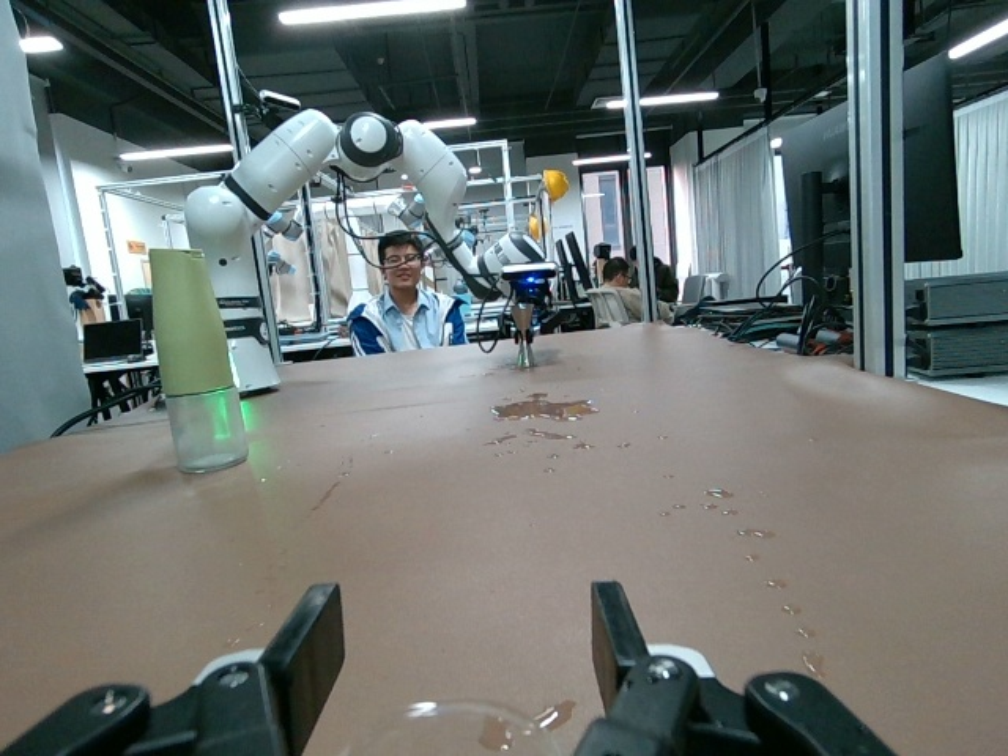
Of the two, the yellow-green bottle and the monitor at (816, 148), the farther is the monitor.
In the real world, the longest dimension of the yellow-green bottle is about 0.23 meters.
